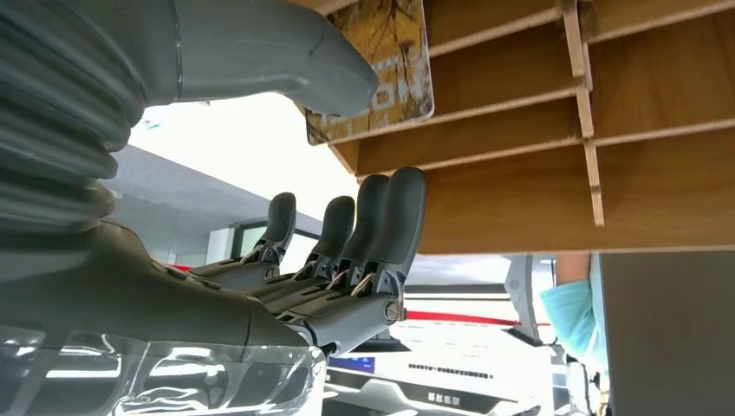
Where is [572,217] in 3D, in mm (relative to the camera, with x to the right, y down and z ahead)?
(102, 3, 183)

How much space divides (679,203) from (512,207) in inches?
2.75

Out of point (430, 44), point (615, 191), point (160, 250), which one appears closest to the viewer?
point (430, 44)

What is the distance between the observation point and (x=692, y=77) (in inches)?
5.10

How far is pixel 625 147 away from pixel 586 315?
0.73 metres

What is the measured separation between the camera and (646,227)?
16.6 cm

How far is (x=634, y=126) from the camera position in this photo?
133 mm

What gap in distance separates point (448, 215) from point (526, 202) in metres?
0.04

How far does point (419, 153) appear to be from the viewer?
0.17m

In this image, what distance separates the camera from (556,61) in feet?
0.43

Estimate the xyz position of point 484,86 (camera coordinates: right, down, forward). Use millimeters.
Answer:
(45, -48, 141)

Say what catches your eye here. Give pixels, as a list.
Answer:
- room key [382, 61]

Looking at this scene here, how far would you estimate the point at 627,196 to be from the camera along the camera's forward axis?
174 millimetres

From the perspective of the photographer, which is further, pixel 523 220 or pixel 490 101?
pixel 523 220

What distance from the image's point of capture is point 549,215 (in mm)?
189

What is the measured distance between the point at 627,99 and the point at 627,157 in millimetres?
54

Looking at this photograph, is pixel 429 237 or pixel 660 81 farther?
pixel 429 237

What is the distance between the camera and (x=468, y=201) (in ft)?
0.69
